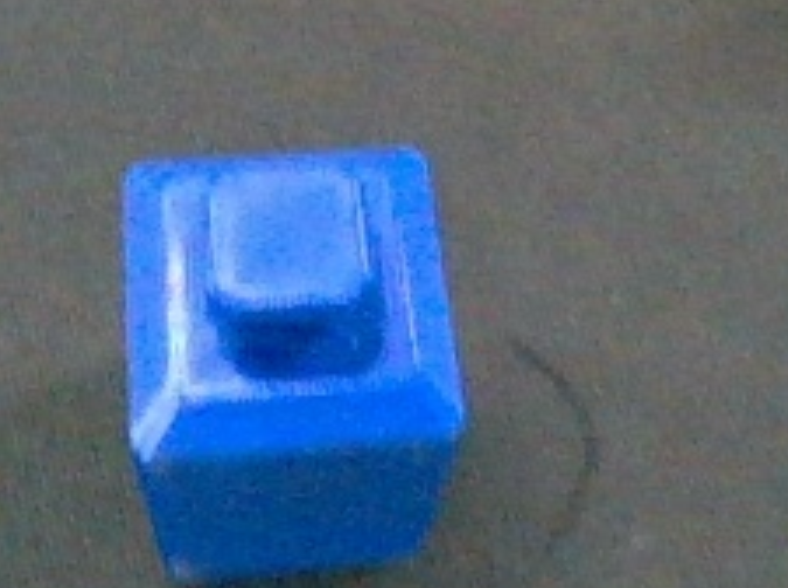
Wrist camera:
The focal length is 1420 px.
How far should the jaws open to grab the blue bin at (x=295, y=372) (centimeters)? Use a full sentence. The width of the blue bin at (x=295, y=372) is 4.5 cm.
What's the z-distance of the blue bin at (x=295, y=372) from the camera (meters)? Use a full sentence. The distance from the camera to the blue bin at (x=295, y=372) is 0.190 m.
